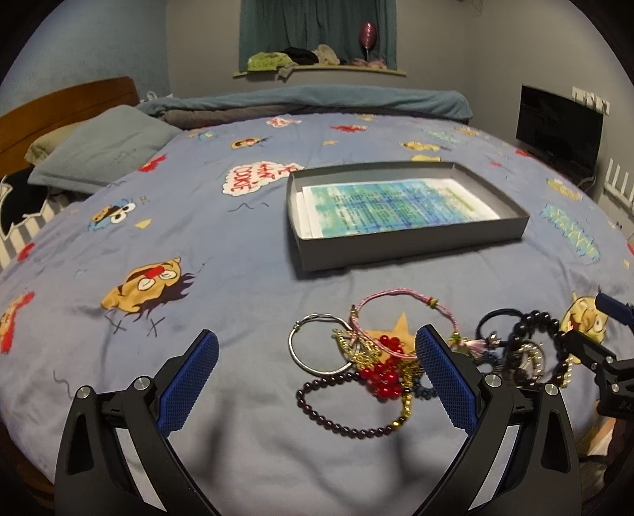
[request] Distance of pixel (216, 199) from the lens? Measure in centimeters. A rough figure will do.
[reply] 36
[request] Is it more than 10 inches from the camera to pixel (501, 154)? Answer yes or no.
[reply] Yes.
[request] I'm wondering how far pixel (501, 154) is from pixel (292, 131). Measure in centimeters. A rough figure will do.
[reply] 72
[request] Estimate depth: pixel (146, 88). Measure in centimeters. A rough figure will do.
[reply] 120
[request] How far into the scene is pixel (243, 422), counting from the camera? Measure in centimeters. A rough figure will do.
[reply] 13
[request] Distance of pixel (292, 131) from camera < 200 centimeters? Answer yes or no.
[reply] Yes.
